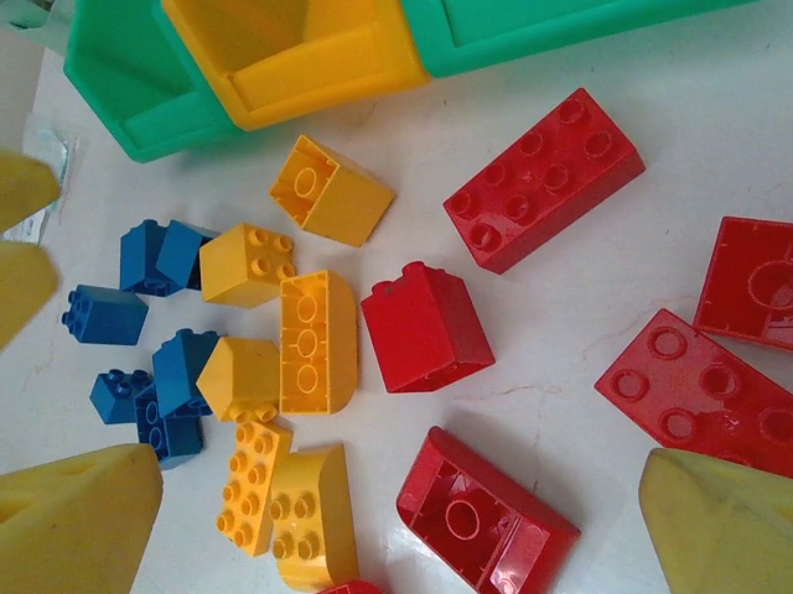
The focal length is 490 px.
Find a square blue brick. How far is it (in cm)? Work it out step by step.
Position in the image: (177, 262)
Edge pixels: (174, 283), (194, 227)
Size in the image = sqrt((194 - 174)^2 + (283 - 227)^2) = 59 px
Actual size: about 3.4 cm
Depth = focal length * actual size / size in the image = 490 * 3.4 / 59 = 28.2 cm
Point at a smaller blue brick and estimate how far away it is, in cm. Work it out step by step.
Position in the image: (103, 316)
Edge pixels: (101, 342), (108, 288)
Size in the image = sqrt((108 - 101)^2 + (342 - 288)^2) = 54 px
Actual size: about 3.9 cm
Depth = focal length * actual size / size in the image = 490 * 3.9 / 54 = 35.4 cm
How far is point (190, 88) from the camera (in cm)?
35.3
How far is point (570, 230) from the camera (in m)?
0.178
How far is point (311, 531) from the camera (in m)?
0.207
